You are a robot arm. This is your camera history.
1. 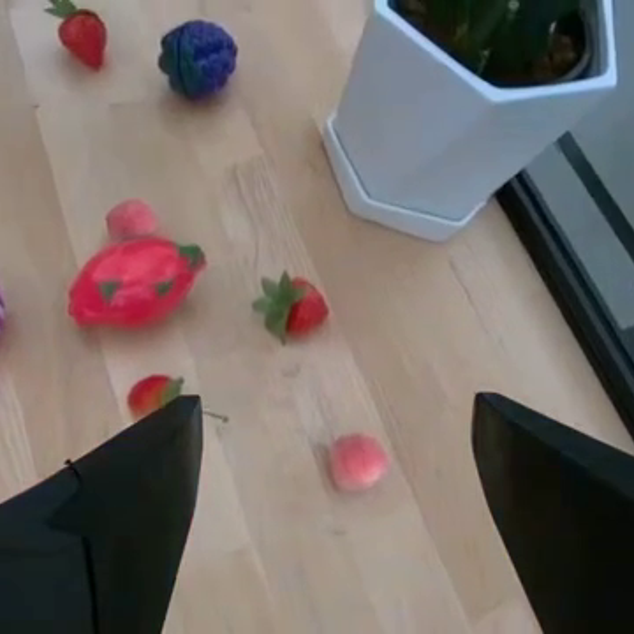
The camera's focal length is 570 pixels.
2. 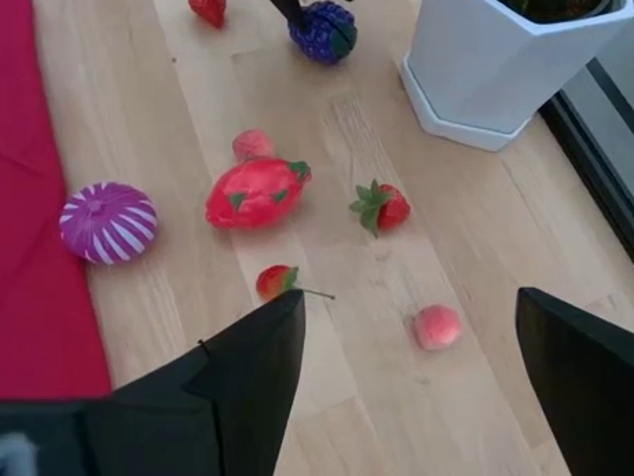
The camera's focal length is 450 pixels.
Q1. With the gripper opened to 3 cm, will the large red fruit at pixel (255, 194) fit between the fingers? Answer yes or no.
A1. No

